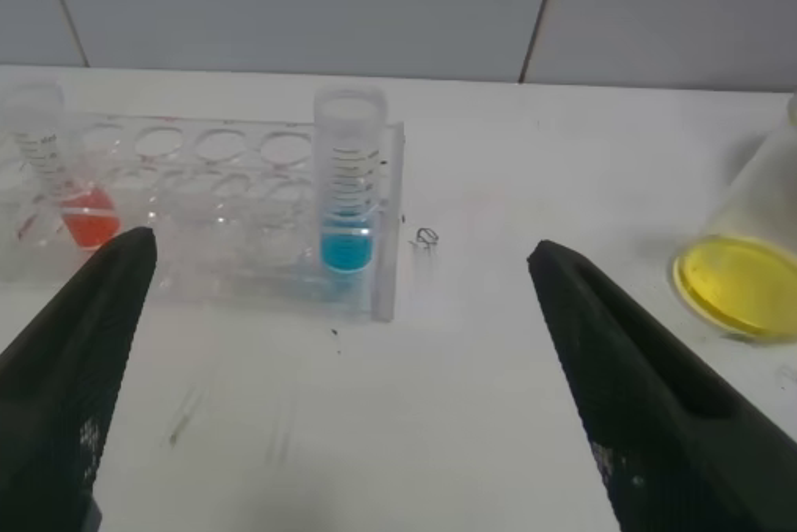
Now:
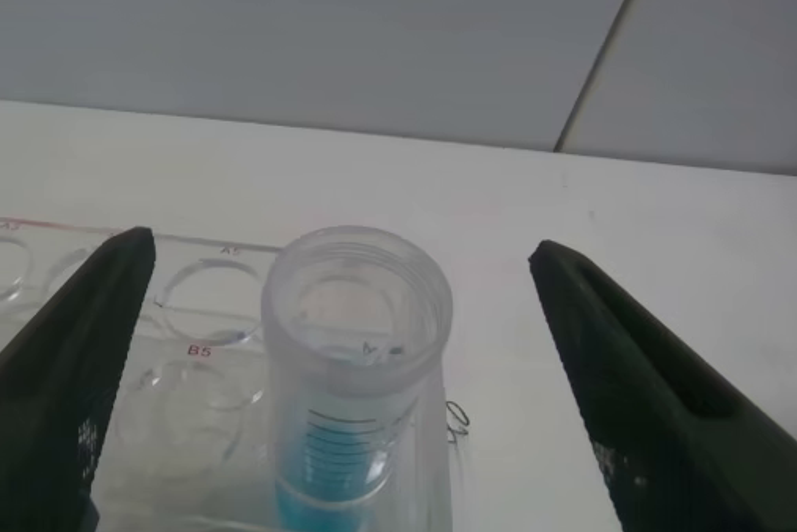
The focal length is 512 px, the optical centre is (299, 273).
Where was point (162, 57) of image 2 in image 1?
[231, 29]
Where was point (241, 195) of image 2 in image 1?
[290, 122]
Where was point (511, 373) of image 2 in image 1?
[468, 215]
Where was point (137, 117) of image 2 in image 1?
[212, 74]
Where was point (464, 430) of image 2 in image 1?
[434, 242]
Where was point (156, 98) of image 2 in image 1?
[225, 59]
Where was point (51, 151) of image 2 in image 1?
[155, 100]
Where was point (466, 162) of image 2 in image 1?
[450, 94]
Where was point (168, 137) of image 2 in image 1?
[236, 87]
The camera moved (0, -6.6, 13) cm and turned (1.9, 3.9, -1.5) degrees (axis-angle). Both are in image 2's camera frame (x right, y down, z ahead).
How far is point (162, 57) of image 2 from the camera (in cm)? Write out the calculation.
Same point in image 1: (231, 29)
Lens distortion: small
With the camera's turn undone = (231, 29) rotated by (-1.9, -3.9, 1.5) degrees = (203, 45)
Parallax in x = 203 − 162 = 41 px
Pixels from centre = 203 − 299 = -96 px
Depth = (focal length × move right − pixels from centre × move ahead) ÷ parallax = (512 × 0 − (-96) × 13) ÷ 41 = (0 − (-1248)) ÷ 41 = 1248 ÷ 41 = 30.4 cm
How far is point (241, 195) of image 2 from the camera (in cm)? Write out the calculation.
Same point in image 1: (290, 122)
Lens distortion: small
With the camera's turn undone = (290, 122) rotated by (-1.9, -3.9, 1.5) degrees = (259, 139)
Parallax in y = 139 − 195 = -56 px
Pixels from centre = 139 − 273 = -134 px
Depth = (focal length × move down − pixels from centre × move ahead) ÷ parallax = (512 × (-6.6) − (-134) × 13) ÷ (-56) = (-3379.2 − (-1742)) ÷ (-56) = -1637.2 ÷ (-56) = 29.2 cm
